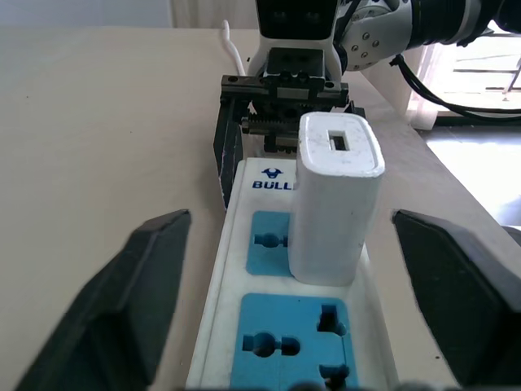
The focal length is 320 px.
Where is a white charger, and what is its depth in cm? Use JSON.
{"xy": [340, 166], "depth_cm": 9.9}
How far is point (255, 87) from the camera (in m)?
0.202
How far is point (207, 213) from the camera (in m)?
0.197
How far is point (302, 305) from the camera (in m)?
0.113
